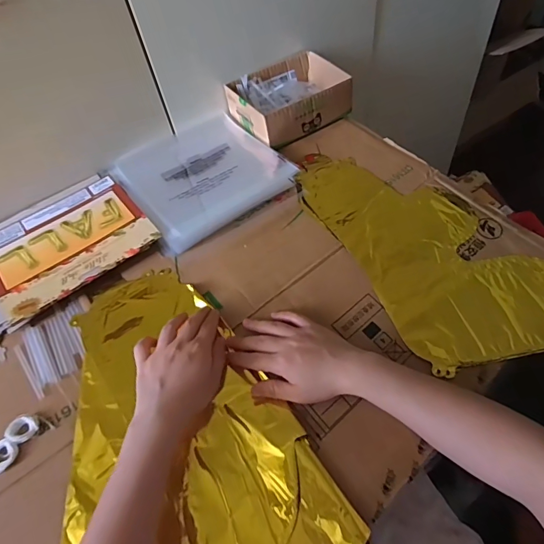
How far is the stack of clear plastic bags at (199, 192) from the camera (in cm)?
64.7
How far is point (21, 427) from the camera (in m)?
0.412
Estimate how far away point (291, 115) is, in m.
0.704
